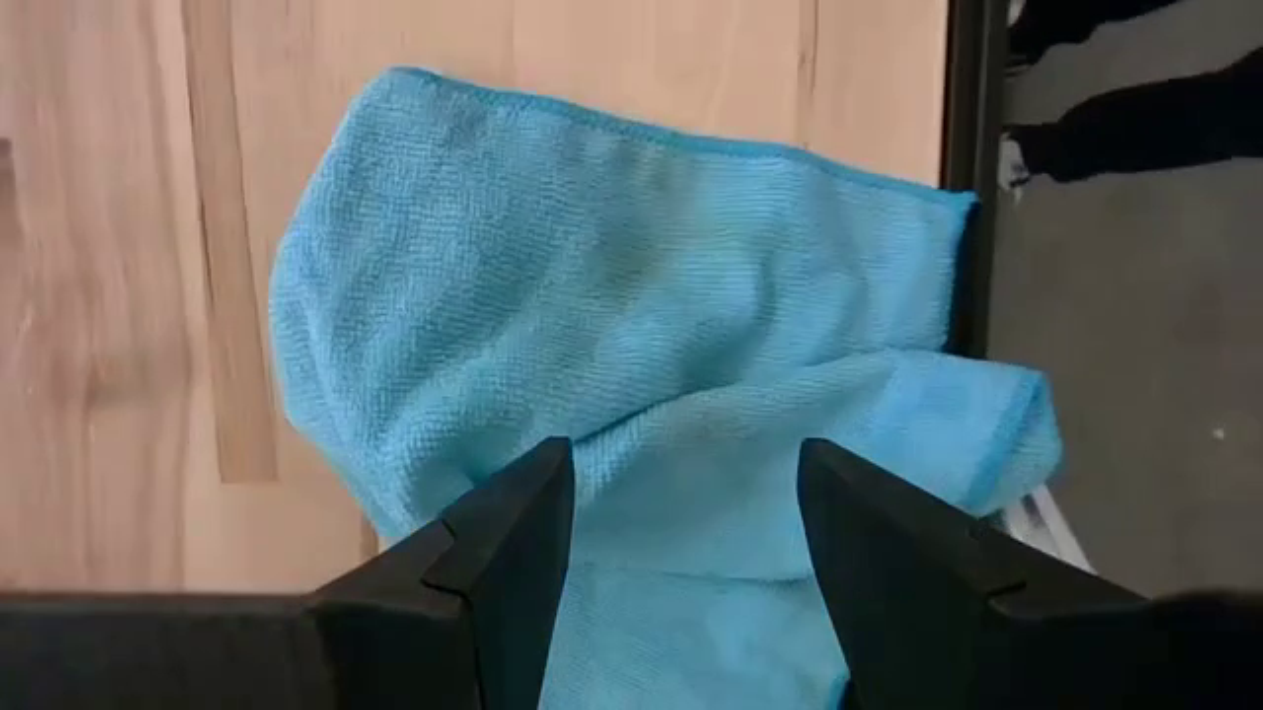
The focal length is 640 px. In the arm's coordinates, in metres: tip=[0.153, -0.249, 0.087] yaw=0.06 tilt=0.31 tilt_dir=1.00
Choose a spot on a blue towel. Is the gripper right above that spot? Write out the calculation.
Blue towel: at (602, 279)
Where the gripper would land: (625, 404)
Error right in the image ≈ -0.005 m
Error up in the image ≈ 0.035 m
Image right, in the arm's axes = (cos(yaw), sin(yaw)) = (cos(0.06), sin(0.06)) = (0.998, 0.060)
Image up, in the arm's axes = (-sin(yaw), cos(yaw)) = (-0.060, 0.998)
Move = error right × image right + error up × image up = -0.005 × (0.998, 0.060) + 0.035 × (-0.060, 0.998) = (-0.007, 0.035) m
New position = tip + move = (0.153, -0.249) + (-0.007, 0.035) = (0.146, -0.214) m
Distance to move = √((-0.007)² + 0.035²) = 0.036 m
Lined up (within 0.02 m)? 0.036 ≥ 0.02, so no
